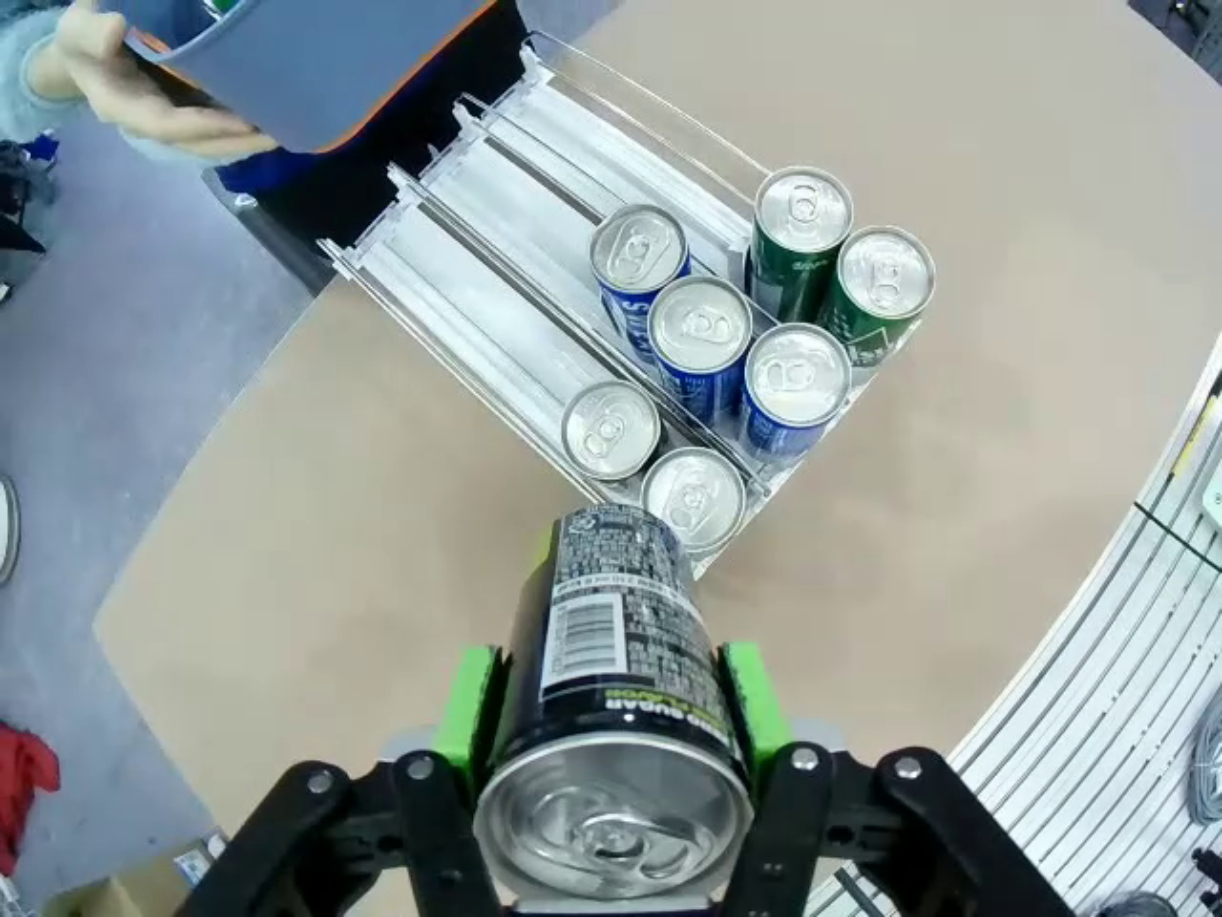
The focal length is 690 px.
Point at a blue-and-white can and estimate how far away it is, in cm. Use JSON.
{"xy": [697, 316], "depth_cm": 33.2}
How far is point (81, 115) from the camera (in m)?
1.869
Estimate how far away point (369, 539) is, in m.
0.492
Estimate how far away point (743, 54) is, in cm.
49.6
